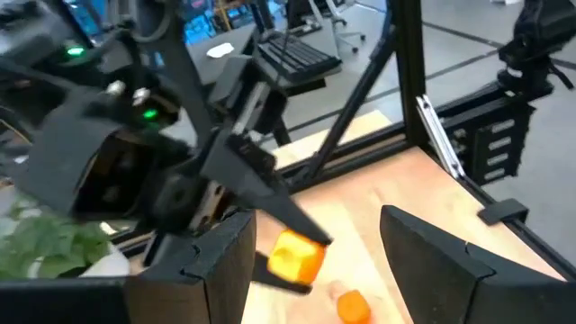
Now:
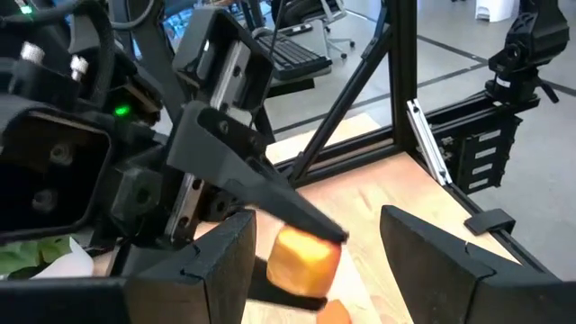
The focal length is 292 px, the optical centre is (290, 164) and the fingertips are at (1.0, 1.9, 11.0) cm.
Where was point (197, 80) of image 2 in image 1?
[225, 109]
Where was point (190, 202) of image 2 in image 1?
[212, 204]
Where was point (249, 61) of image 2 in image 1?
[269, 96]
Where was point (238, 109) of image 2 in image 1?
[258, 132]
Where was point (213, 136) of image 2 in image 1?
[236, 156]
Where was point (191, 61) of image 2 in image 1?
[222, 98]
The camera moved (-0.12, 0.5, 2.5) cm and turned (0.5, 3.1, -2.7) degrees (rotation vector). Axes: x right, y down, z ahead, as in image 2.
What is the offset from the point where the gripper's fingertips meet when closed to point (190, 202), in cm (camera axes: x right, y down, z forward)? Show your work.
Match in image 1: (212, 204)
Lens distortion: small
Without the rotation = (212, 204) rotated by (-0.5, -3.1, 2.7) degrees = (193, 203)
Parallax in x = 193 − 190 = 3 px, too small to triangulate
Depth ≈ 14.5 cm
Right of the camera = (x − centre x) × depth ÷ focal length = (190 − 290) × 14.5 ÷ 292 = -5.0 cm
Down from the camera = (y − centre y) × depth ÷ focal length = (202 − 164) × 14.5 ÷ 292 = 1.9 cm
From the fingertips = (right, down, depth) − fingertips = (-5.0, 1.9, 14.5) − (1.0, 1.9, 11.0) = (-6.0, 0.0, 3.5) cm
Between the fingers? no
